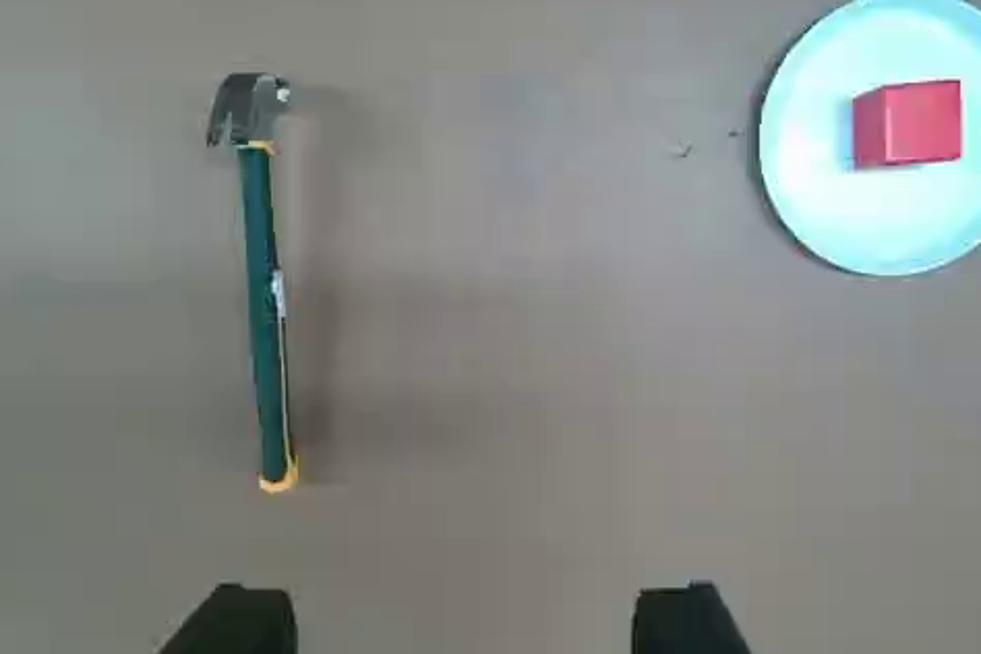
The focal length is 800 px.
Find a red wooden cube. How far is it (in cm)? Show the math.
Position in the image: (909, 123)
Endpoints: (904, 84), (910, 164)
Span in the image = √((910 - 904)² + (164 - 84)²) = 80 px
True span ≈ 4.9 cm
Depth = focal length · true span / span in the image = 800 · 4.9 / 80 = 49.0 cm
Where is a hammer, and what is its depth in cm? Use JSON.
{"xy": [268, 299], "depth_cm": 52.6}
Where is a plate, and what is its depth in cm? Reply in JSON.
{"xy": [847, 207], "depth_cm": 54.5}
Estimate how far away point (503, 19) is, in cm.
53.3
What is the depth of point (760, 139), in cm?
52.8
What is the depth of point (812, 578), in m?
0.595
